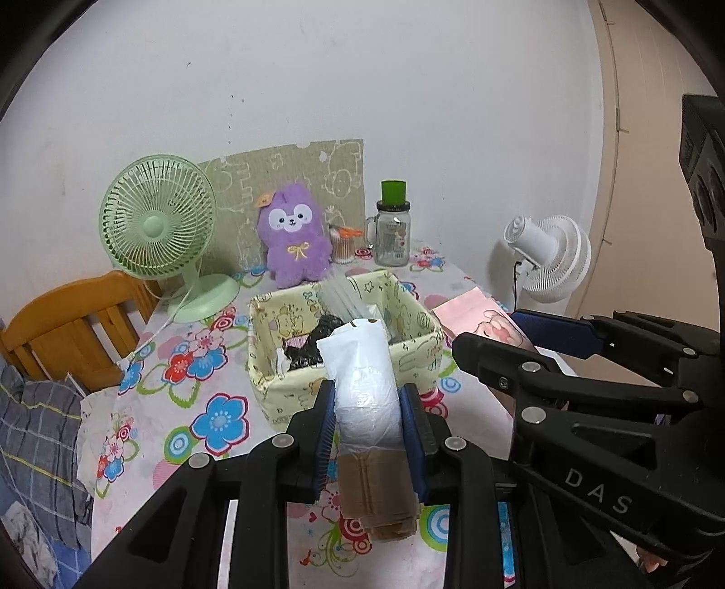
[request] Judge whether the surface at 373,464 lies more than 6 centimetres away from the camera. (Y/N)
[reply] Y
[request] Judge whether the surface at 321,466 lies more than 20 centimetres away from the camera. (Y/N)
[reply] N
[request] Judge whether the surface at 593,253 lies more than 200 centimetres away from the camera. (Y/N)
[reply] N
